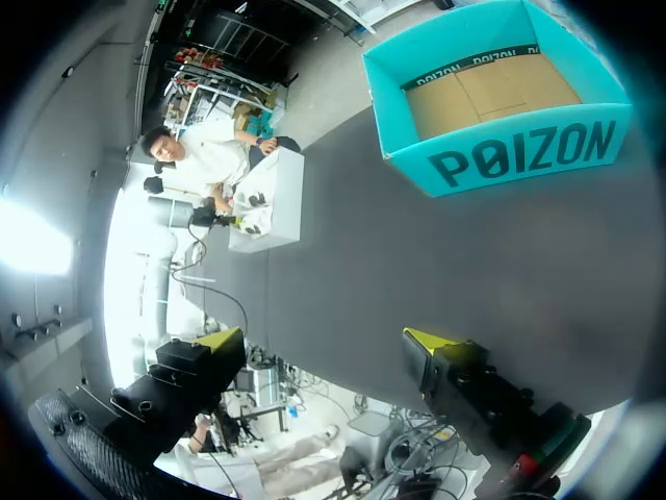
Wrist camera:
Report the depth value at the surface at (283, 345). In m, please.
0.655 m
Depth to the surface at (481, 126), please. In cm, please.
15.7 cm
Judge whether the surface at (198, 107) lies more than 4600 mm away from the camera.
No
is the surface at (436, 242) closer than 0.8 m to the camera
Yes
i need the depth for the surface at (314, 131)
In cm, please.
207.7 cm
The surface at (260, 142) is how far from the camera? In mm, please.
1214 mm
